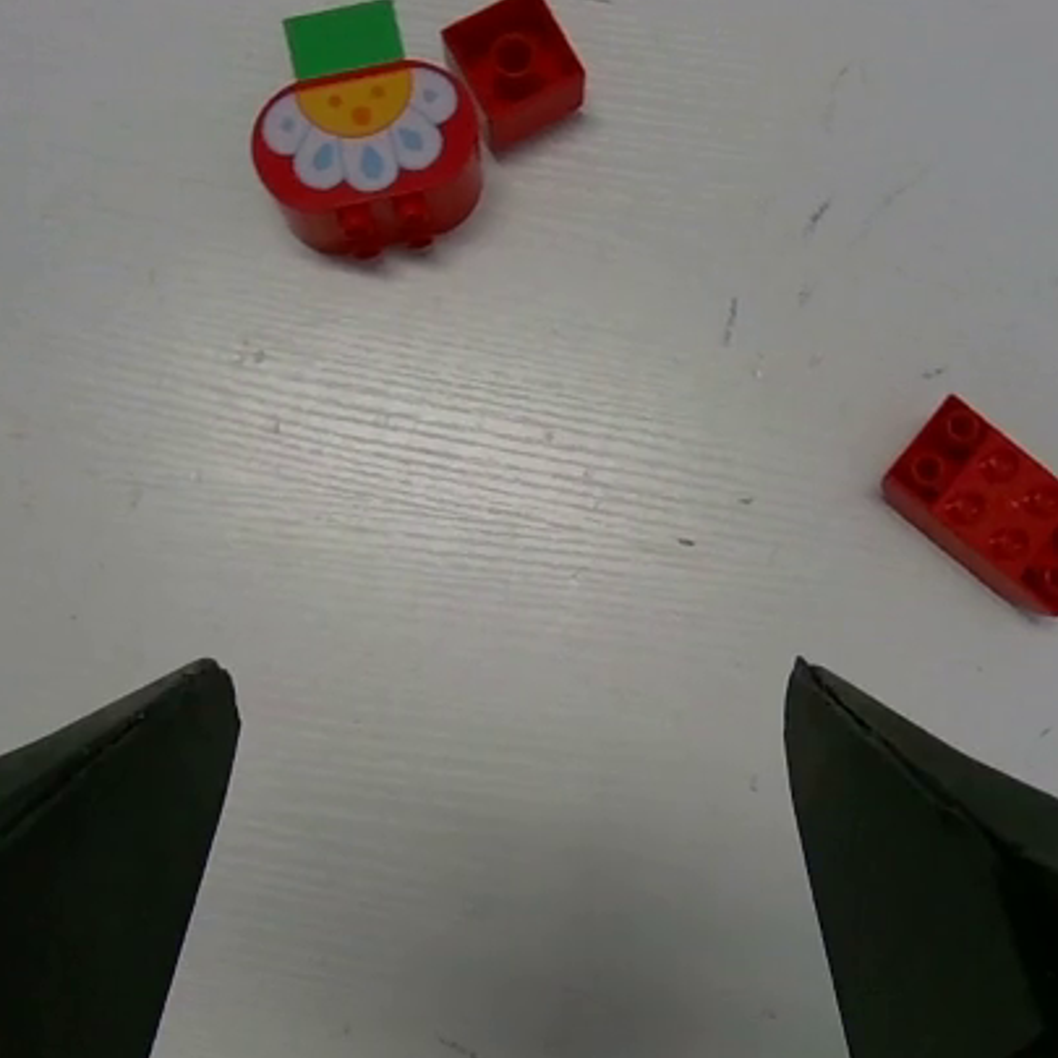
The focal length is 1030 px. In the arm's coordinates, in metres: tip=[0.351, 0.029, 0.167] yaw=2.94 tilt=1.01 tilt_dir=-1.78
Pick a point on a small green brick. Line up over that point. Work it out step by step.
Small green brick: pixel (351, 37)
Spot straight below the gripper: (526, 693)
Error right in the picture ~ -0.050 m
Error up in the picture ~ 0.182 m
Picture right, in the arm's axes = (cos(yaw), sin(yaw)) = (cos(2.94), sin(2.94)) = (-0.980, 0.200)
Picture up, in the arm's axes = (-sin(yaw), cos(yaw)) = (-0.200, -0.980)
Move = error right * picture right + error up * picture up = -0.050 * (-0.980, 0.200) + 0.182 * (-0.200, -0.980) = (0.013, -0.188) m
New position = tip + move = (0.351, 0.029) + (0.013, -0.188) = (0.364, -0.159) m
Distance to move = sqrt(0.013**2 + (-0.188)**2) = 0.188 m
Lined up before moving (within 0.02 m)? 0.188 >= 0.02, so no
